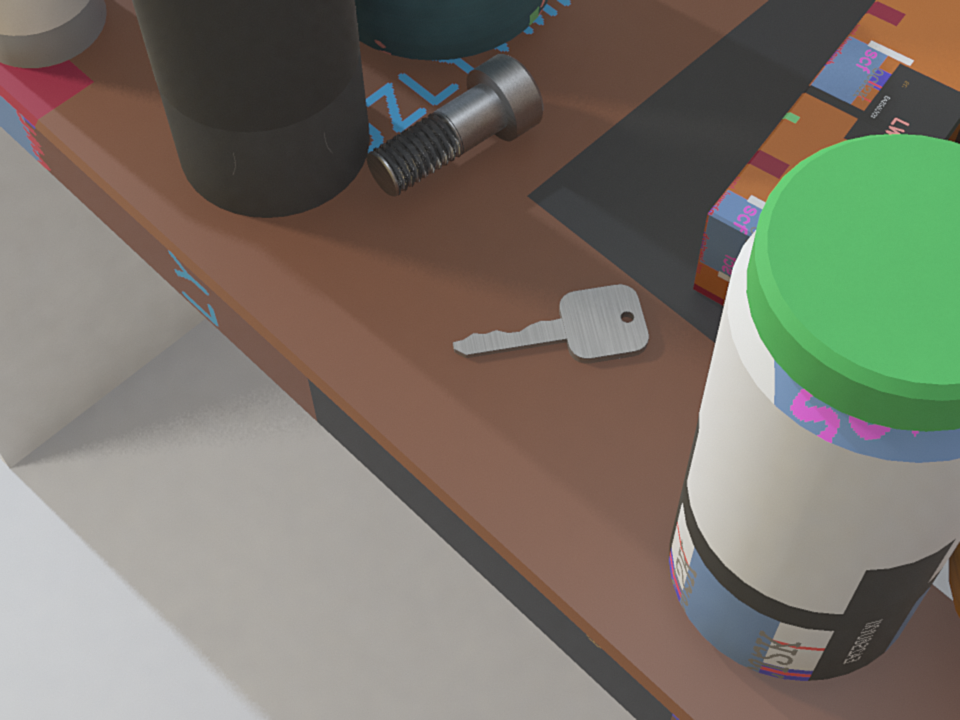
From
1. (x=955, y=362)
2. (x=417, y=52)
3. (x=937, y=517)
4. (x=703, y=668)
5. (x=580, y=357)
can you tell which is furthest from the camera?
(x=417, y=52)

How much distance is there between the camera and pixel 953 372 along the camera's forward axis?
25.1 centimetres

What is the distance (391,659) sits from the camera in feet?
3.58

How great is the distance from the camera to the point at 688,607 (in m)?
0.37

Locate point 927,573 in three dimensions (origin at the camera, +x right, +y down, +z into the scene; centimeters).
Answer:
(9.7, 4.6, 32.0)

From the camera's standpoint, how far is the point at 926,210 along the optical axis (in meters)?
0.27

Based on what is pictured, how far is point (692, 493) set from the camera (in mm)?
337

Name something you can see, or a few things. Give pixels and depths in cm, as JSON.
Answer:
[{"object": "bolt", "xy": [461, 124], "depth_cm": 44.2}, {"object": "key", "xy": [577, 327], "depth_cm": 42.2}]

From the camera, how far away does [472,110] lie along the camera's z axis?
0.44 meters

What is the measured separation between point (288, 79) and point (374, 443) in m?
0.10

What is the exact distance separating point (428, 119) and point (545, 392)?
0.302 ft

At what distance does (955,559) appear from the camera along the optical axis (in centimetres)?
35.2

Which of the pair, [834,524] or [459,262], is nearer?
[834,524]

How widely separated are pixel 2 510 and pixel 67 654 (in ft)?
0.45

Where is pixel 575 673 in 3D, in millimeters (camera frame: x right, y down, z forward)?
(70, 230, 1082)

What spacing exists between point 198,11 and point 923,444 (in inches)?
8.41

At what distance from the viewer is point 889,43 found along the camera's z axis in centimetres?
43.1

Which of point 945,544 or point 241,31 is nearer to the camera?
point 945,544
